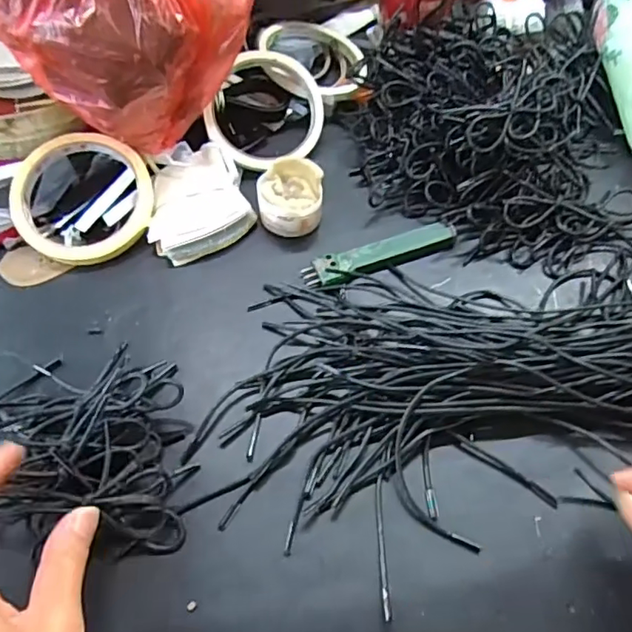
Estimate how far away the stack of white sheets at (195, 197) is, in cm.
40.4
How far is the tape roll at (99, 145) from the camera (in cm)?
39.1
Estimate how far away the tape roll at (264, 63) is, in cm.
43.4
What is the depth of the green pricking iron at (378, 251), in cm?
38.0
